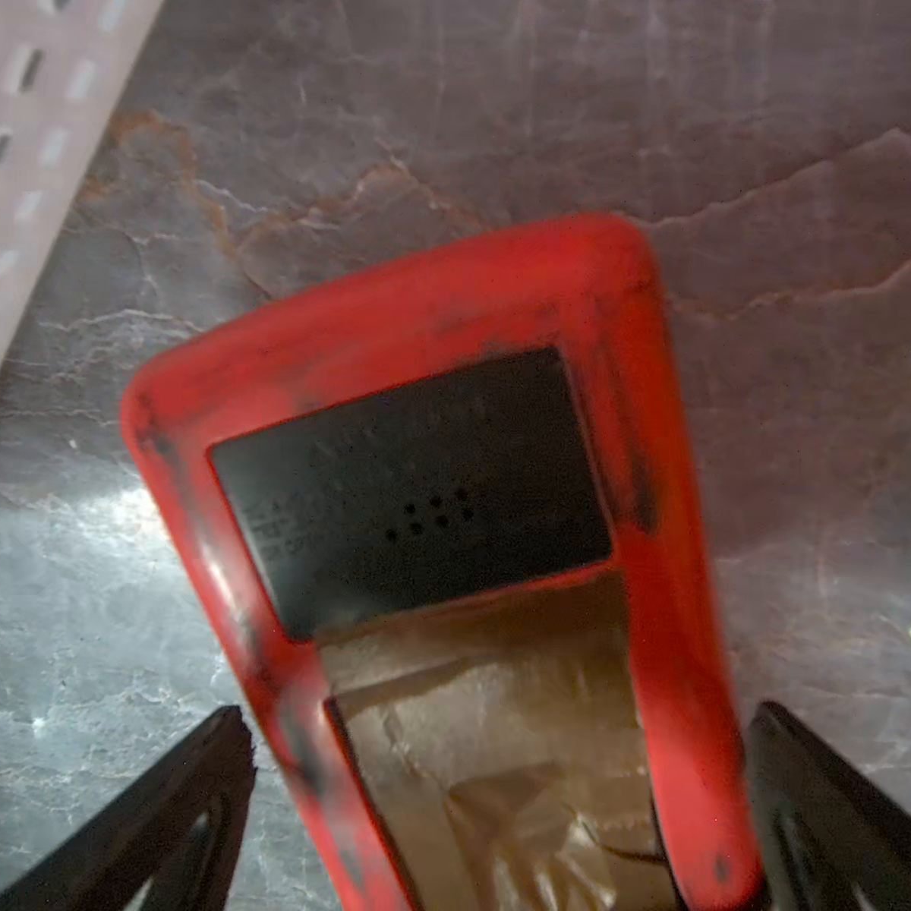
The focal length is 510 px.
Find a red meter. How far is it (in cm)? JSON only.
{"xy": [410, 450], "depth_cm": 7.8}
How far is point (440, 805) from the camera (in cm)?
9.1
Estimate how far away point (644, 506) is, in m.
0.08
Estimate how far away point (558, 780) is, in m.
0.09
